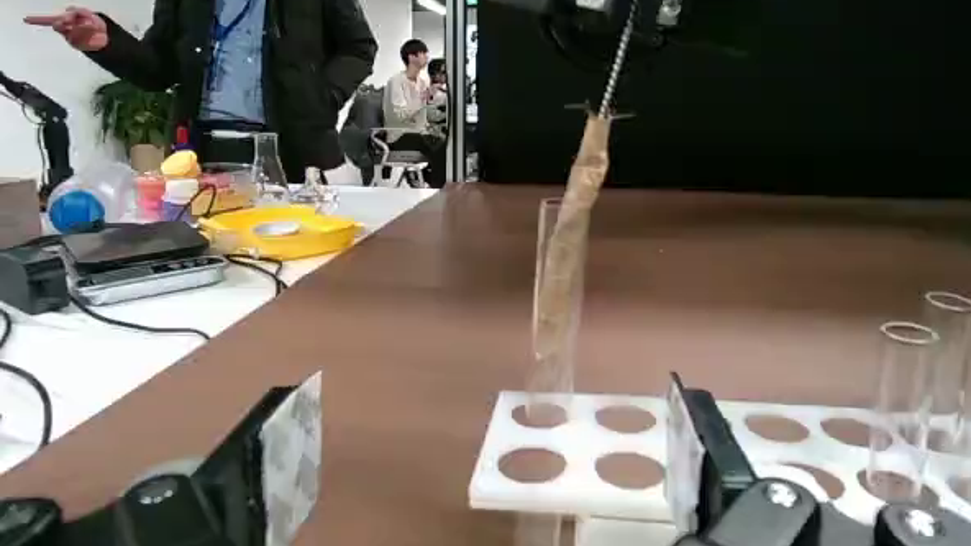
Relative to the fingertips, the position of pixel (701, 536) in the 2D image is lower.
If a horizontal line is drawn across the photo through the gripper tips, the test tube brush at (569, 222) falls above it.
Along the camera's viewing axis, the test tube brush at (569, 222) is 23 centimetres out.
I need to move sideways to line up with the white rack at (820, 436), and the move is 11 centimetres right.
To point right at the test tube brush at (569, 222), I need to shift 2 centimetres right and 3 centimetres up.
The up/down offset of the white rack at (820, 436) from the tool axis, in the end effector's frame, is 5 centimetres down.
